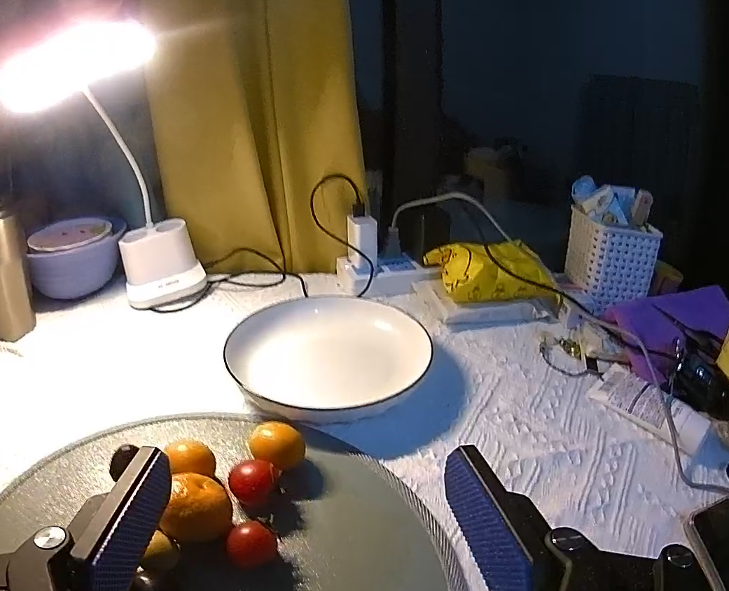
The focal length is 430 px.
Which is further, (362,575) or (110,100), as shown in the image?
(110,100)

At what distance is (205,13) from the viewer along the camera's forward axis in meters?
0.373

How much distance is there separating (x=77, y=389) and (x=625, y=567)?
1.340ft

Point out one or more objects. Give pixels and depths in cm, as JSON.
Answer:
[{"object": "outer tomato", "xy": [253, 544], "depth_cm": 18.9}, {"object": "plate", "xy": [328, 359], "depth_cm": 38.4}]

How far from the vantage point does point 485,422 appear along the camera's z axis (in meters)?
0.321

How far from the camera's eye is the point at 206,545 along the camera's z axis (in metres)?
0.206

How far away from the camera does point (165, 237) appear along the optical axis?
1.608 feet

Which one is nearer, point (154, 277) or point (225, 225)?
point (154, 277)

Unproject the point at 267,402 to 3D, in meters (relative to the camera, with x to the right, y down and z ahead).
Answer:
(-0.069, 0.076, 0.295)

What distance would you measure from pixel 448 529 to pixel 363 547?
5.5cm

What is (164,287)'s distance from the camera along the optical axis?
48.2 cm

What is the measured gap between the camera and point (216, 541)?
209mm

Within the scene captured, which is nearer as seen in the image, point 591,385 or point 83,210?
point 591,385

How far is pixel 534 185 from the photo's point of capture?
62.5cm

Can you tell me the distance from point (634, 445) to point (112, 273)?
61.7cm

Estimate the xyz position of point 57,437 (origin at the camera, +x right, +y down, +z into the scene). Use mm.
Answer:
(-243, 110, 267)

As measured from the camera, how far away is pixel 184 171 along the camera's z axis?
0.495 metres

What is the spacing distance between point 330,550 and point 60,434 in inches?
9.31
